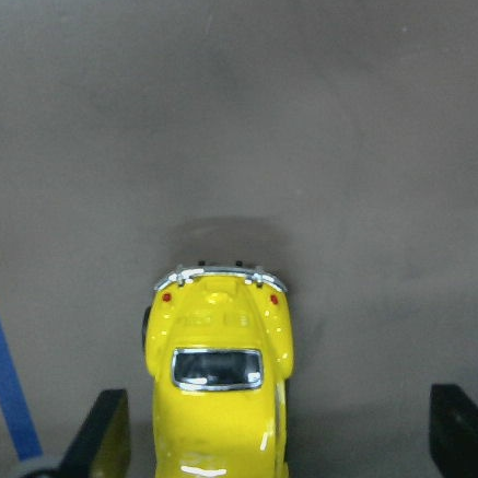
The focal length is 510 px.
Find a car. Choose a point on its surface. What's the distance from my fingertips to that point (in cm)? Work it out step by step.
Where the fingertips would meet: at (275, 398), depth ≈ 16.0 cm
Car: at (218, 329), depth ≈ 14.5 cm
Ahead = object depth - fingertip depth = 14.5 - 16.0 = -1.5 cm
Right of the fingertips ≈ -1.8 cm
Down from the fingertips ≈ -2.5 cm
Distance = √(ahead² + right² + down²) = √((-1.5)² + (-1.8)² + (-2.5)²) = 3.4 cm
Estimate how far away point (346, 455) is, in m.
0.190
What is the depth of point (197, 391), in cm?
14.0
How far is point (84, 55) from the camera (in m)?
0.153
